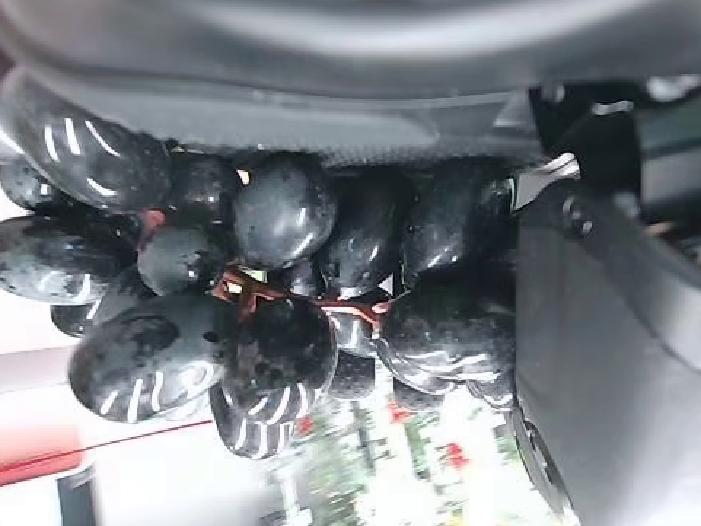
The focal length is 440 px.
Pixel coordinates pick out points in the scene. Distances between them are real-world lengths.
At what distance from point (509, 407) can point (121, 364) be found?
0.252 feet

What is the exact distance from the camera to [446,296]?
3.31 inches

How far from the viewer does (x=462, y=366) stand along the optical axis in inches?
3.26

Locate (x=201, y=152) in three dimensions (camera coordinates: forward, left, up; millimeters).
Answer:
(96, 30, 22)

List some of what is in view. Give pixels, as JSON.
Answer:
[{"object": "black grapes", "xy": [251, 325]}]

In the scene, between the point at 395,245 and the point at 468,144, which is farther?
the point at 395,245

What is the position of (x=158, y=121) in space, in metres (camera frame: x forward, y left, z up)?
(0.067, 0.027, 0.020)

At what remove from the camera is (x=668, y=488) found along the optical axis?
0.178ft

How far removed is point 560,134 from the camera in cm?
6.2

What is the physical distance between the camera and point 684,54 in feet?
0.161

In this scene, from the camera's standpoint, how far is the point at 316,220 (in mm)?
92

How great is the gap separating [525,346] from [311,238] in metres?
0.047

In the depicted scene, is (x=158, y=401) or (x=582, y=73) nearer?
(x=582, y=73)

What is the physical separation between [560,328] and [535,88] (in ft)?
0.109

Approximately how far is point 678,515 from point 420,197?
68 millimetres

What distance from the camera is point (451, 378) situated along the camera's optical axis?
0.287 feet

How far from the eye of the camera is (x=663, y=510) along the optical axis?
0.057 meters
